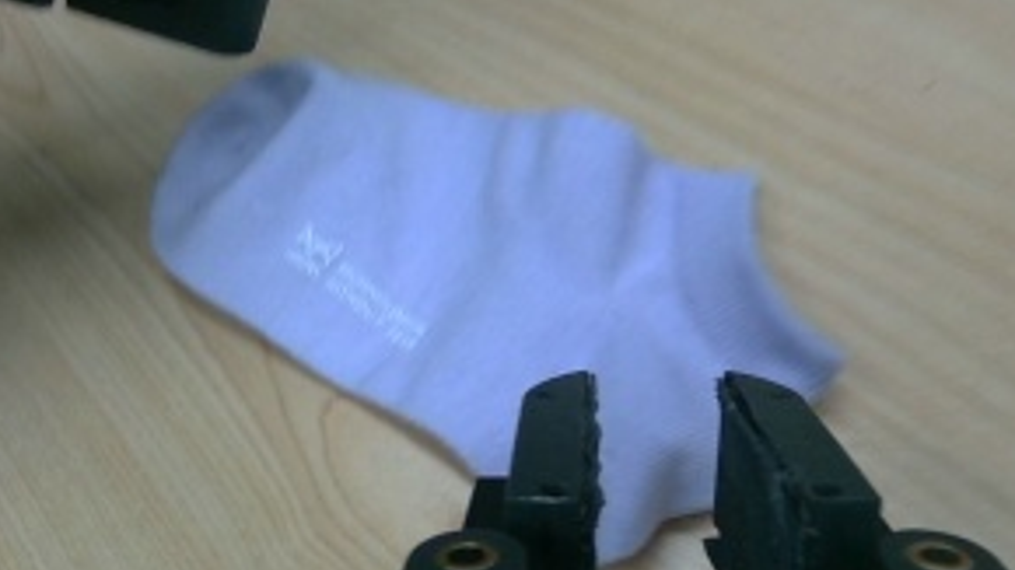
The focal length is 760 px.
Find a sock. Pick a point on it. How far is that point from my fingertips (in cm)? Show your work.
Where the fingertips would meet: pixel (650, 431), depth ≈ 11.2 cm
Sock: pixel (463, 250), depth ≈ 17.6 cm
Forward = object depth - fingertip depth = 17.6 - 11.2 = 6.4 cm
Right of the fingertips ≈ -3.8 cm
Down from the fingertips ≈ -3.8 cm
Total distance = √(forward² + right² + down²) = √(6.4² + (-3.8)² + (-3.8)²) = 8.4 cm
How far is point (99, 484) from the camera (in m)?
0.16
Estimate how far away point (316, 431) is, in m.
0.16
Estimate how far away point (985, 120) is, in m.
0.18
